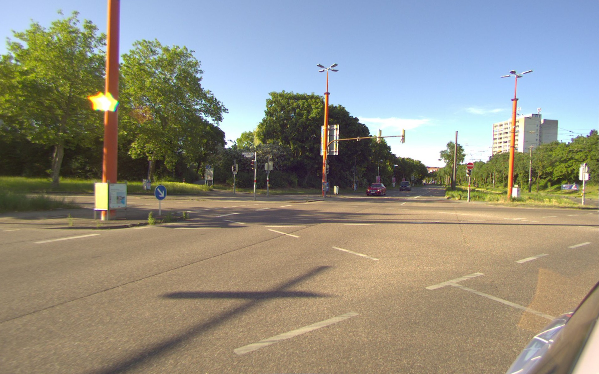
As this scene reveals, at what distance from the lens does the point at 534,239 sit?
8.47m

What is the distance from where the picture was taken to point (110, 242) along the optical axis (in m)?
7.22

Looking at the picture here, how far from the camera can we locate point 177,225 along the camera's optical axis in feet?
33.2

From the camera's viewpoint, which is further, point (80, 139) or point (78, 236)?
point (80, 139)

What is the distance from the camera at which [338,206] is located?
61.3 feet

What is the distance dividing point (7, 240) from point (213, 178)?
34481 millimetres

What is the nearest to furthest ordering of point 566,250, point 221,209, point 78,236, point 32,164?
point 566,250
point 78,236
point 221,209
point 32,164

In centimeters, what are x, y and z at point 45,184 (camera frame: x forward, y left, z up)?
(2848, 2301, -14)

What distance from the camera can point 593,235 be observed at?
30.7 feet

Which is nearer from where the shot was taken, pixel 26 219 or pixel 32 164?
pixel 26 219

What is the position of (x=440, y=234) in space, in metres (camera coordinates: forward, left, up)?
(9.02, -4.21, -1.44)

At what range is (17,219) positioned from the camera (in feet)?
33.8

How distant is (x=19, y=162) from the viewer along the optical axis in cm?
4515

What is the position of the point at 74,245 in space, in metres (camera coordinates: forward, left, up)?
(6.90, 4.91, -1.33)

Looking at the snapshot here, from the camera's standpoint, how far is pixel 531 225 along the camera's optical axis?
37.7 feet

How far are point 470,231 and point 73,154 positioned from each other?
5223cm

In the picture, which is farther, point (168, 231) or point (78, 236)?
point (168, 231)

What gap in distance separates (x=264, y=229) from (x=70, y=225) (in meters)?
5.78

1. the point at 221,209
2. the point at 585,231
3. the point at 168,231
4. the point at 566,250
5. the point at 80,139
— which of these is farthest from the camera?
the point at 80,139

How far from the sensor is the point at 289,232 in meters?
9.17

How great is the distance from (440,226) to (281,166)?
3187 cm

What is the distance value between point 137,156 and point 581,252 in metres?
42.5

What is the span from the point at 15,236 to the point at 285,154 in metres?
34.7
